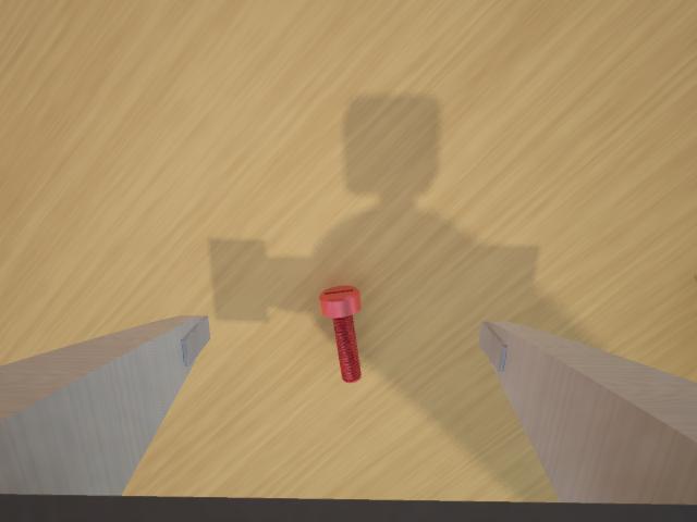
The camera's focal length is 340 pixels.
the spot at pixel x=117, y=232 camera range: 15.8 centimeters
the bolt located at x=341, y=309 camera range: 14.7 centimeters
the spot at pixel x=210, y=145 camera range: 14.8 centimeters
